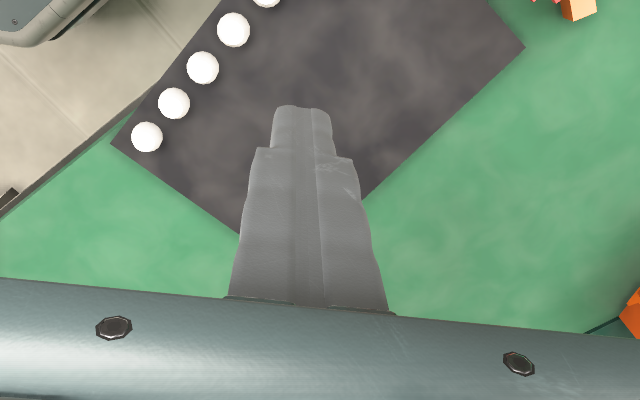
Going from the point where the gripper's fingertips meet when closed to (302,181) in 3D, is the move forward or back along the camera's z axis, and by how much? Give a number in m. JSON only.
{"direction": "back", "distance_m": 0.063}

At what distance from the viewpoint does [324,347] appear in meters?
0.073

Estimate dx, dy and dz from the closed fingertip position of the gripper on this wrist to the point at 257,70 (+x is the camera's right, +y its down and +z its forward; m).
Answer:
(-0.037, -0.067, 0.163)

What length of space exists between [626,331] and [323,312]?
21.31 inches

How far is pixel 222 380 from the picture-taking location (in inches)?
2.57

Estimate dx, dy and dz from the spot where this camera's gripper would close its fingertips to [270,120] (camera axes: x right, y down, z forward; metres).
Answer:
(-0.029, -0.034, 0.181)

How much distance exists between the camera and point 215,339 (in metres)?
0.071

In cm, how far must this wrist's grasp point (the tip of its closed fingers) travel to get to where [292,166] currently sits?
6.0

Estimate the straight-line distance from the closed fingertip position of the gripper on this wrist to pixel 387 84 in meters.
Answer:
0.190

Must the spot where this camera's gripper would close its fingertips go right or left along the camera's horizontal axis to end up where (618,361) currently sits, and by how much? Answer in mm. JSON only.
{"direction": "right", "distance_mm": 55}

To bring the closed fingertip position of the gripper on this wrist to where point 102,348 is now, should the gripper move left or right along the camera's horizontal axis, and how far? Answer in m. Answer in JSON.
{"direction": "left", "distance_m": 0.020}

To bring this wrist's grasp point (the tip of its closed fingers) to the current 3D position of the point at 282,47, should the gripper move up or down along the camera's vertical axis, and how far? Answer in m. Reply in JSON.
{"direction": "up", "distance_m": 0.082}

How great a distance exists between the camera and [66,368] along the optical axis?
0.063 m

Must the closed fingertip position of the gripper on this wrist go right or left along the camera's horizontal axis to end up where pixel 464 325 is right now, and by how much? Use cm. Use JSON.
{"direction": "right", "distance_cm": 3.1}

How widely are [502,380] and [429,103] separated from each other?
0.333m

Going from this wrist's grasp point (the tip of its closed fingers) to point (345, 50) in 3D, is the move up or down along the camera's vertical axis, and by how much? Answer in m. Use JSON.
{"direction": "up", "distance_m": 0.080}

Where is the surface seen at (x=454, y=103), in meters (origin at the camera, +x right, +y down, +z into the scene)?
(0.101, -0.073, 0.387)

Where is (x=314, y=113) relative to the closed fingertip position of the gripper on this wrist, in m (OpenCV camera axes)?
(0.006, -0.007, -0.012)

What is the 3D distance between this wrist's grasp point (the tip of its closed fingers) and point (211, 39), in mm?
186

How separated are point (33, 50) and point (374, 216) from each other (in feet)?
3.098
